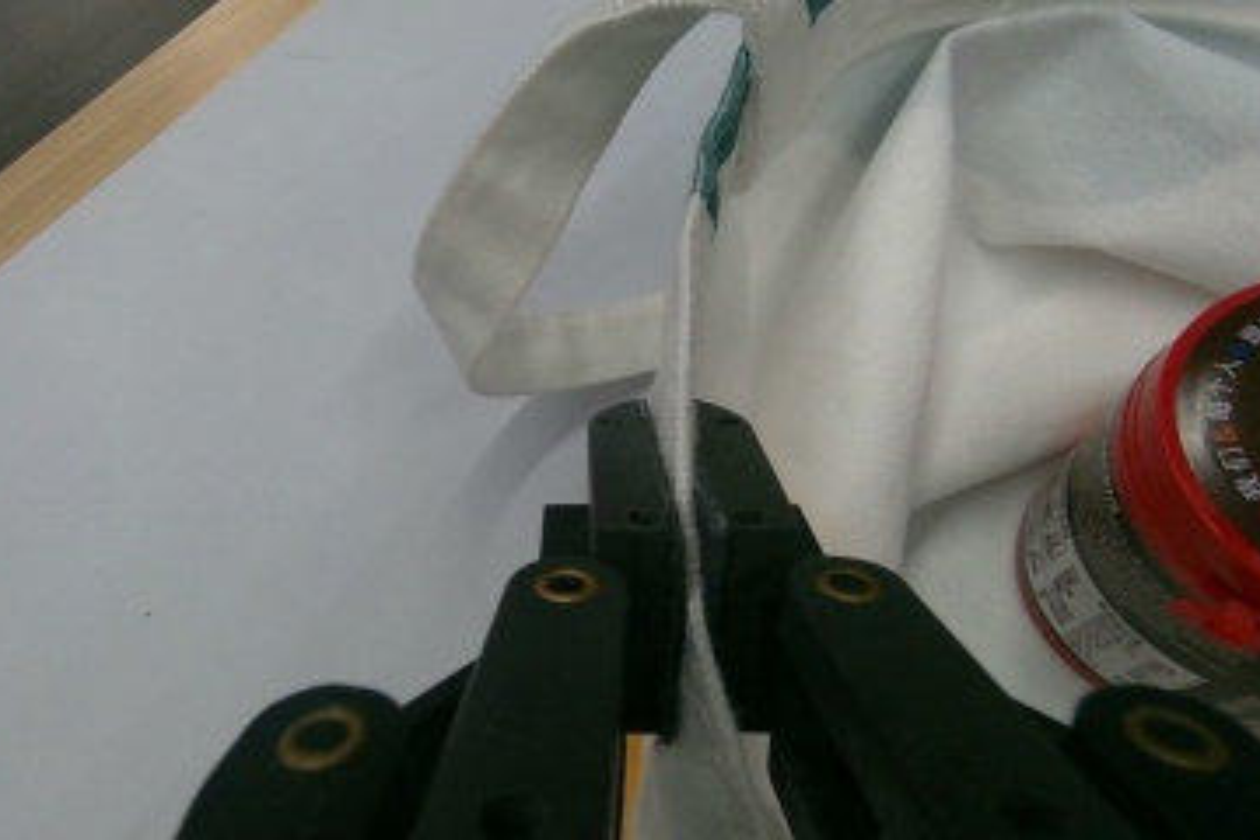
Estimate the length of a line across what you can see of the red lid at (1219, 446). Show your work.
Real span ≈ 5.5 cm
Edge pixels: (1219, 302), (1219, 638)
Span in the image = 638 - 302 = 336 px
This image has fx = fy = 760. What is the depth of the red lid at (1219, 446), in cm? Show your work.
Distance = focal length * real span / span in the image = 760 * 5.5 / 336 = 12.4 cm
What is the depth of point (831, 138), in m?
0.19
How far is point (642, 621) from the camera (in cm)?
8.0
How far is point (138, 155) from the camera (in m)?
0.32
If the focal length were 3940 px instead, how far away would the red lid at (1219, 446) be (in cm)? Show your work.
Distance = focal length * real span / span in the image = 3940 * 5.5 / 336 = 64.5 cm
